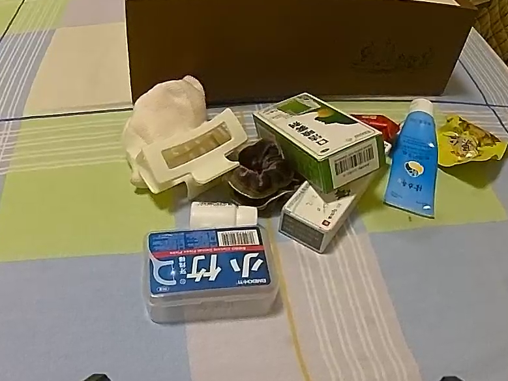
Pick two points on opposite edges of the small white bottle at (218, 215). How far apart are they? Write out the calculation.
True size ≈ 4.8 cm
Edge pixels: (189, 215), (257, 215)
Apparent size = 257 - 189 = 68 px
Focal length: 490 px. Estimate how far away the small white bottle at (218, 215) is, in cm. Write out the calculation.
Distance = focal length * true size / apparent size = 490 * 4.8 / 68 = 34.6 cm
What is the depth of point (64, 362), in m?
0.29
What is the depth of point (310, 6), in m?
0.38
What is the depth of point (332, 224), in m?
0.35
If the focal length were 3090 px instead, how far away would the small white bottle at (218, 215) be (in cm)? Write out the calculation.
Distance = focal length * true size / apparent size = 3090 * 4.8 / 68 = 218.1 cm
